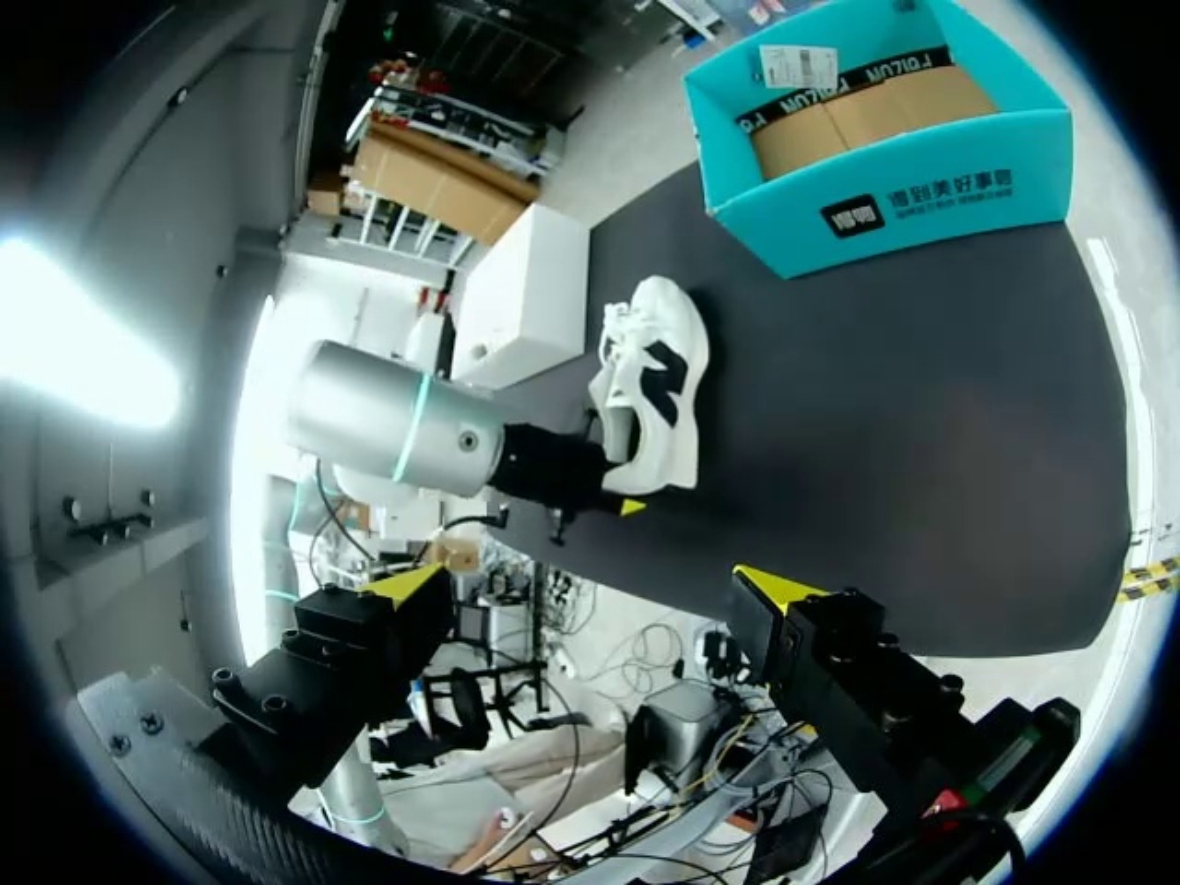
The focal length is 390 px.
For a two-finger grasp, how wide is the shoe near (653, 349)? In centimeters, please.

12.6 centimeters

What distance is the shoe near (653, 349) from the camera at? In centimeters, please.

Roughly 45.6 centimeters.

